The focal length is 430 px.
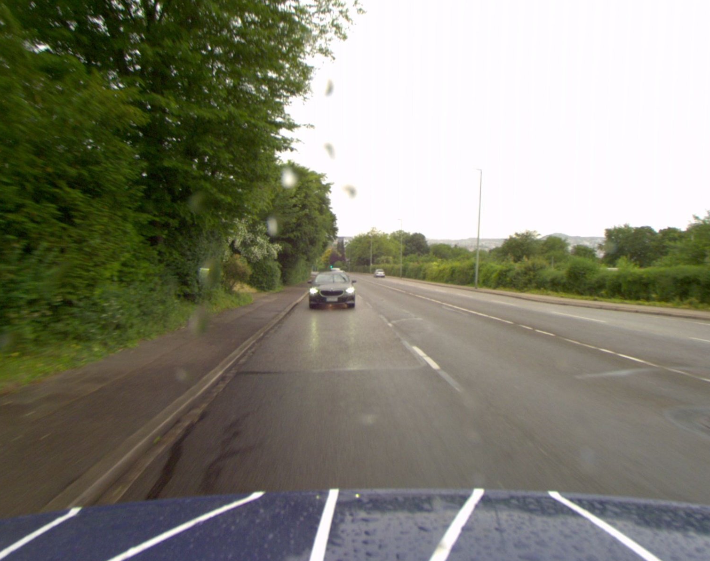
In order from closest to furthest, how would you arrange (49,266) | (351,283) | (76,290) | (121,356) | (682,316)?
1. (49,266)
2. (76,290)
3. (121,356)
4. (682,316)
5. (351,283)

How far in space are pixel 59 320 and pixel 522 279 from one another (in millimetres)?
29585

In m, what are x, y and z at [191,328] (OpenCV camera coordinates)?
(-4.22, 1.22, 10.79)

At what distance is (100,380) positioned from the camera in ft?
19.2

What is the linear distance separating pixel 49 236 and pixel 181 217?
13.5 feet

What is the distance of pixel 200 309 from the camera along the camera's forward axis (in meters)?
12.8

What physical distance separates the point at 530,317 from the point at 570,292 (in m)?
14.8

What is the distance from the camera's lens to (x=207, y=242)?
12619mm

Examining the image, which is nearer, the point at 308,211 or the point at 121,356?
the point at 121,356

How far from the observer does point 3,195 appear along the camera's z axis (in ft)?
17.4

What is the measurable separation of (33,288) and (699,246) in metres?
26.3

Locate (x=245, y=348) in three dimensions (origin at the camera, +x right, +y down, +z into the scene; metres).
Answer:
(-2.26, 1.40, 8.71)

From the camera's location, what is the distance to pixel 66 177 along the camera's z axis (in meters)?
5.88

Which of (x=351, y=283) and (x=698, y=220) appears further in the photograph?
(x=698, y=220)

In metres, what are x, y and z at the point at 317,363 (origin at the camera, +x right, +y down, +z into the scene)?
(-0.69, 1.47, 7.61)

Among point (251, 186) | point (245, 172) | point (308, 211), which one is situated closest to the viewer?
point (245, 172)

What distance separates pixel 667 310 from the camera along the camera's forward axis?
54.9 feet

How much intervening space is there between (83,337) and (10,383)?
1354mm

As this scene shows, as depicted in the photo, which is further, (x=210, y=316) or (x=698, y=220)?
(x=698, y=220)

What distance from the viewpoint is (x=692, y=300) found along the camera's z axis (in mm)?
18291

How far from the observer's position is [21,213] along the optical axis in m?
5.49

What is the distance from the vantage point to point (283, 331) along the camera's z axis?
461 inches

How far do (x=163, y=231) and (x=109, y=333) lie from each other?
13.1ft
